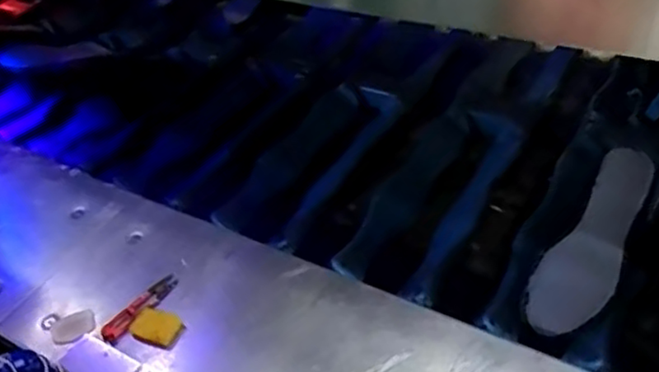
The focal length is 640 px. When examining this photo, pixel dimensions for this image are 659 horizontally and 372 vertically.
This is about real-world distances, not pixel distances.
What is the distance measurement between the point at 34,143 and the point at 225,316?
576 mm

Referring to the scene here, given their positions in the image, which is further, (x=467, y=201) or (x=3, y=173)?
(x=3, y=173)

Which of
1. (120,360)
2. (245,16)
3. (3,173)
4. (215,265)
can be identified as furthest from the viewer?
(245,16)

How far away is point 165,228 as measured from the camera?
808 mm

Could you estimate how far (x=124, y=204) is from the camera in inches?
33.79

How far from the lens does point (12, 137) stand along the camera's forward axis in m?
1.096

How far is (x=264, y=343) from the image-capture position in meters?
0.668

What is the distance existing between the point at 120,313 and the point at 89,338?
0.041 m

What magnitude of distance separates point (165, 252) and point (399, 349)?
0.313m

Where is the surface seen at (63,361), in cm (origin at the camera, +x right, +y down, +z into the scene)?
(-28.3, 18.7, 68.3)

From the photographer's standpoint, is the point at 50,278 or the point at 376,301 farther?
the point at 50,278

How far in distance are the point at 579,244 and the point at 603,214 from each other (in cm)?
4.6

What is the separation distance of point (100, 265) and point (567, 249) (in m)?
0.548

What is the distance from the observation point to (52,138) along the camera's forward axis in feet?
3.550

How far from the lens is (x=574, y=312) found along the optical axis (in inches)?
27.08

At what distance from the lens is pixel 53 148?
107.8 centimetres

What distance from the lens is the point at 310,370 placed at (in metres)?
0.634

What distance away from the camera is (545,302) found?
0.696 metres

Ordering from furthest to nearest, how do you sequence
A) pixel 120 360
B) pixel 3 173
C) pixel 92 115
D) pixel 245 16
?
pixel 245 16, pixel 92 115, pixel 3 173, pixel 120 360

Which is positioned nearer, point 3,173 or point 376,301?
point 376,301

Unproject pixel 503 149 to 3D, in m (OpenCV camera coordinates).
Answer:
(0.250, -0.052, 0.922)

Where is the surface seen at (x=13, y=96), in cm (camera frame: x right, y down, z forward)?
(-55.9, -15.7, 113.1)

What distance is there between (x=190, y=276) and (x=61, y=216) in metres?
0.237
